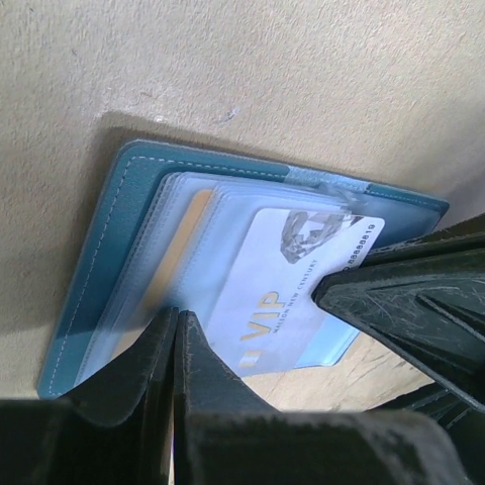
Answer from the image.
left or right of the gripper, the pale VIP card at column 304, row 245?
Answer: I'd say right.
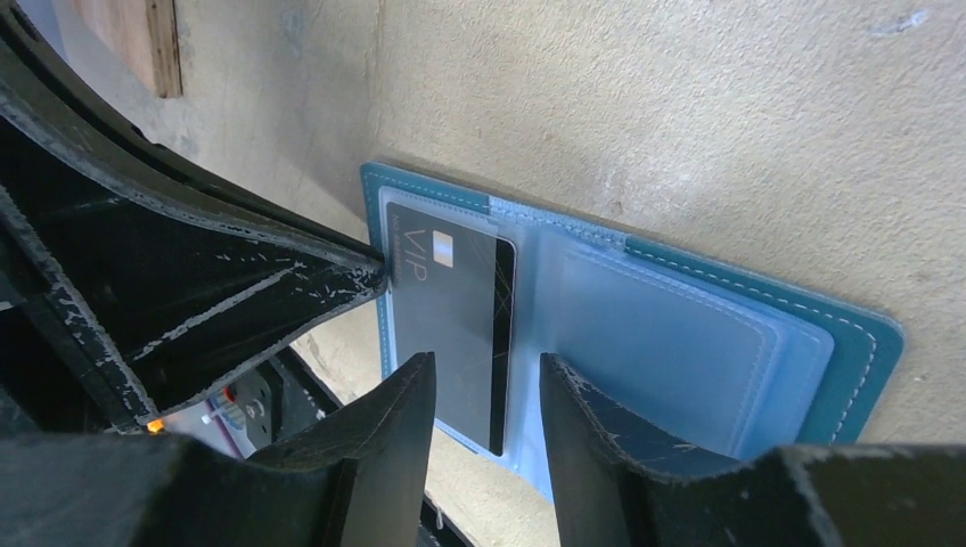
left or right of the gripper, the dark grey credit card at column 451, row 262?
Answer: I'd say left.
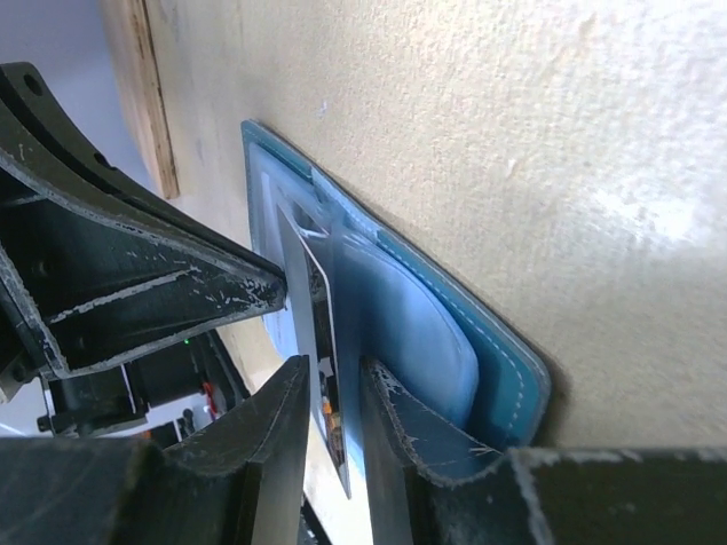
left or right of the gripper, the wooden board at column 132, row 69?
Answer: I'd say left.
